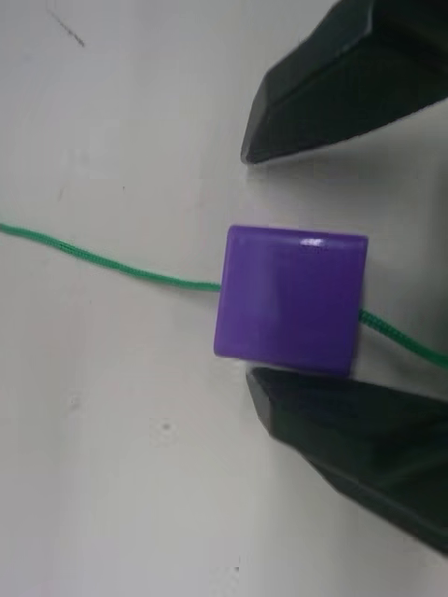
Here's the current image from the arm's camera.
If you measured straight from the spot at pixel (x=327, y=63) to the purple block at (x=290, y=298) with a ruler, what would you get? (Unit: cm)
My estimate is 4.5 cm.
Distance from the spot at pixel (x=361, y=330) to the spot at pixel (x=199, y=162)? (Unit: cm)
About 6.6 cm, straight-line.
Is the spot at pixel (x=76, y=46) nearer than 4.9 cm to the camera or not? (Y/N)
N
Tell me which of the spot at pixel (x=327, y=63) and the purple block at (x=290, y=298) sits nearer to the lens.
the spot at pixel (x=327, y=63)
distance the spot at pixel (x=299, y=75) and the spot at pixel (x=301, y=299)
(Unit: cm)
About 4.4 cm.
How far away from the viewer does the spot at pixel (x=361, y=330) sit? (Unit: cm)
Maybe 9.5 cm.
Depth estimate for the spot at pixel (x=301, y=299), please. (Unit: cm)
I'd say 8.2 cm.
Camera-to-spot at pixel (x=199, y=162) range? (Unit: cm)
10.8 cm from the camera.
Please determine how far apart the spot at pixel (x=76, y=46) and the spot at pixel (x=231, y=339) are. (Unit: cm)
~10.9 cm
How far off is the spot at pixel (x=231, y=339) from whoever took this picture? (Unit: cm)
I'd say 8.5 cm.
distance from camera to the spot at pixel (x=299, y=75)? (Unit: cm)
About 6.6 cm.
